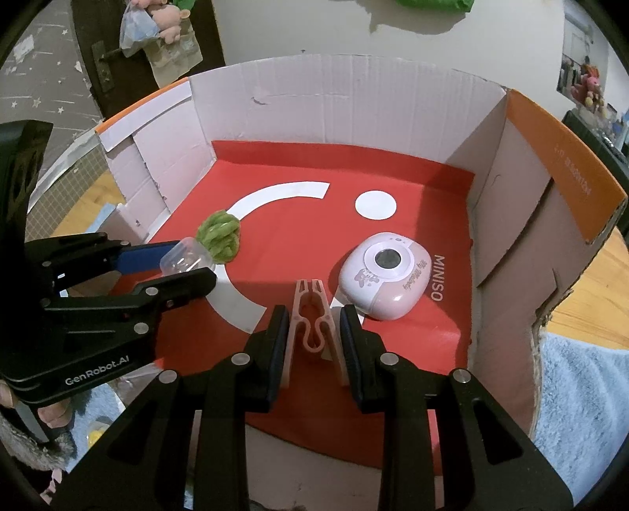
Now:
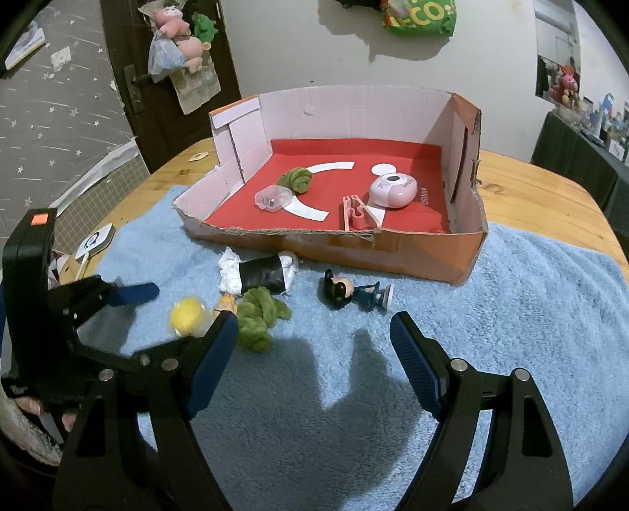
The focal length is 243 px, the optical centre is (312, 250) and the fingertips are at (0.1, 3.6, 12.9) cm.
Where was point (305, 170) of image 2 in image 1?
[232, 217]
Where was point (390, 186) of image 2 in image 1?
[379, 283]
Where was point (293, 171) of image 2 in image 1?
[214, 220]
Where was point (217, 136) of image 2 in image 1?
[114, 160]
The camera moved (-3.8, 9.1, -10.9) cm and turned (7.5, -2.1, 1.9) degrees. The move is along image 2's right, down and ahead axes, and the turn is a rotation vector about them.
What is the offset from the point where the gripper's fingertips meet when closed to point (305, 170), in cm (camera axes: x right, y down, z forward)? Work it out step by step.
Match in image 1: (232, 217)
Lens distortion: small
With the camera's turn undone = (232, 217) rotated by (-7.5, 2.1, -1.9) degrees = (242, 252)
Parallax in y = 252 − 170 = 82 px
Pixels from centre = 252 − 250 = 2 px
Depth = (focal length × move down − pixels from centre × move ahead) / parallax = (243 × 9.1 − 2 × (-10.9)) / 82 = (2211.3 − (-21.8)) / 82 = 2233.1 / 82 = 27.2 cm
Right of the camera ≈ -0.9 cm
Down from the camera ≈ -9.4 cm
Offset = (right, down, depth) − fingertips = (-0.9, -9.4, 27.2) − (0.1, 3.6, 12.9) = (-1.0, -13.0, 14.3) cm
Between the fingers? no
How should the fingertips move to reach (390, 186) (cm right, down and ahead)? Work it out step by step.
Match in image 1: (379, 283)
Lens distortion: small
With the camera's turn undone = (379, 283) rotated by (-7.5, 2.1, -1.9) degrees = (392, 314)
Parallax in y = 314 − 186 = 128 px
Pixels from centre = 314 − 250 = 64 px
Depth = (focal length × move down − pixels from centre × move ahead) / parallax = (243 × 9.1 − 64 × (-10.9)) / 128 = (2211.3 − (-697.6)) / 128 = 2908.9 / 128 = 22.7 cm
Right of the camera ≈ 7.7 cm
Down from the camera ≈ -6.4 cm
Offset = (right, down, depth) − fingertips = (7.7, -6.4, 22.7) − (0.1, 3.6, 12.9) = (7.6, -10.0, 9.8) cm
Between the fingers? no
